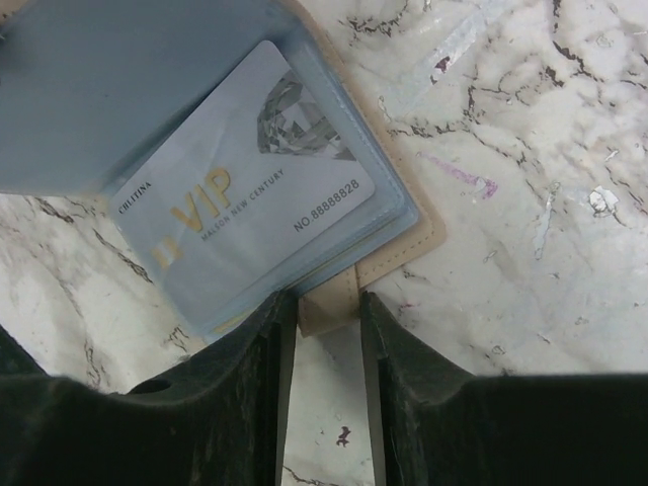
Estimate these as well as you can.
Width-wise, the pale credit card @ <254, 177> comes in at 5.5cm.
